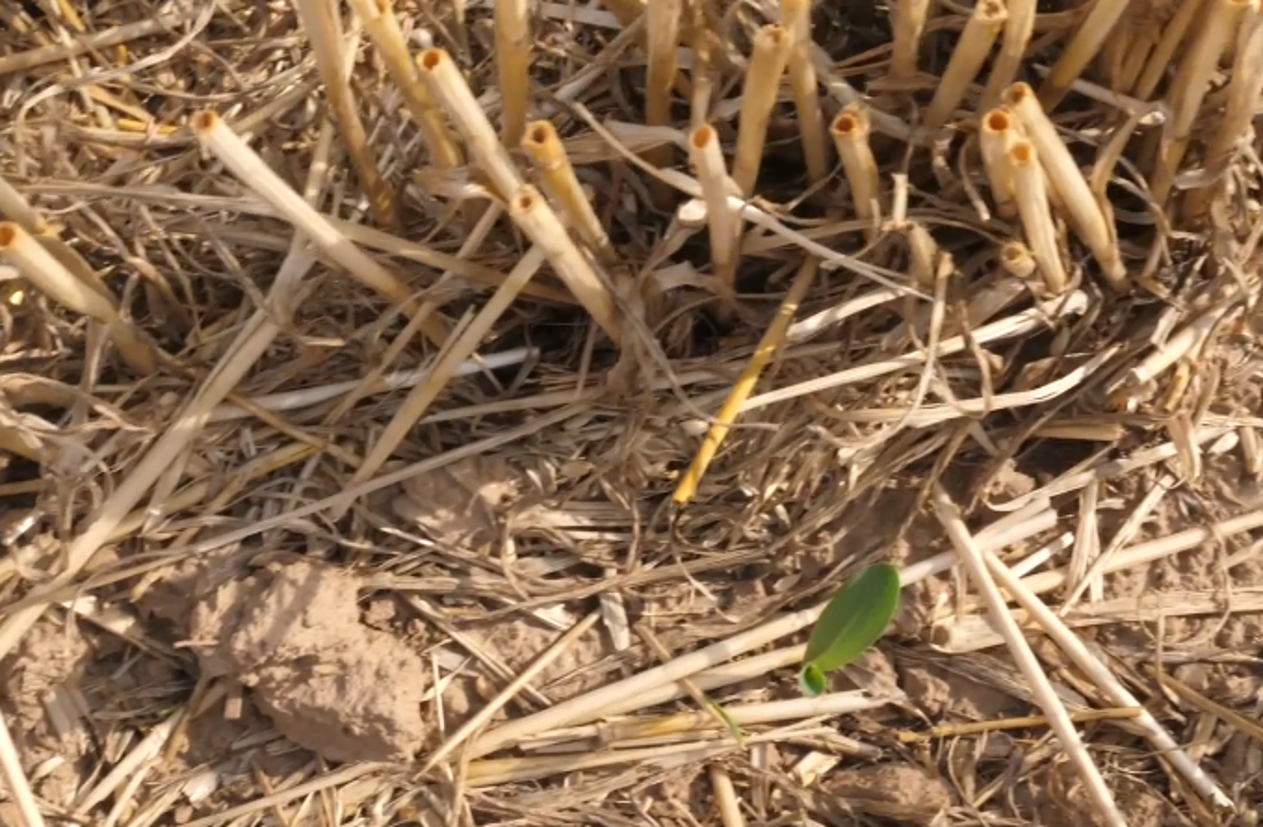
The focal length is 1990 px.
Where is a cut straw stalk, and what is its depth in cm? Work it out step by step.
Pixel: (307, 218)
Edges: (194, 118), (444, 339)
Size in the image = √((444 - 194)² + (339 - 118)²) = 334 px
Physical size ≈ 9.5 cm
Depth = focal length × physical size / size in the image = 1990 × 9.5 / 334 = 56.6 cm
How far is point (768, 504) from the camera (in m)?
0.623
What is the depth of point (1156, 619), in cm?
63.3
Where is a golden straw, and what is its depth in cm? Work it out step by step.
Pixel: (1070, 186)
Edges: (1015, 84), (1126, 290)
Size in the image = √((1126 - 1015)² + (290 - 84)²) = 234 px
Physical size ≈ 6.7 cm
Depth = focal length × physical size / size in the image = 1990 × 6.7 / 234 = 57.0 cm
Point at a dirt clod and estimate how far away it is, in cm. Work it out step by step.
Pixel: (314, 662)
Edges: (218, 591), (422, 740)
Size in the image = √((422 - 218)² + (740 - 591)²) = 253 px
Physical size ≈ 7.8 cm
Depth = focal length × physical size / size in the image = 1990 × 7.8 / 253 = 61.4 cm
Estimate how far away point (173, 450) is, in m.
0.618
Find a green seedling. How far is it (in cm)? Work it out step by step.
Pixel: (849, 625)
Edges: (803, 690), (894, 567)
Size in the image = √((894 - 803)² + (690 - 567)²) = 153 px
Physical size ≈ 4.6 cm
Depth = focal length × physical size / size in the image = 1990 × 4.6 / 153 = 59.8 cm
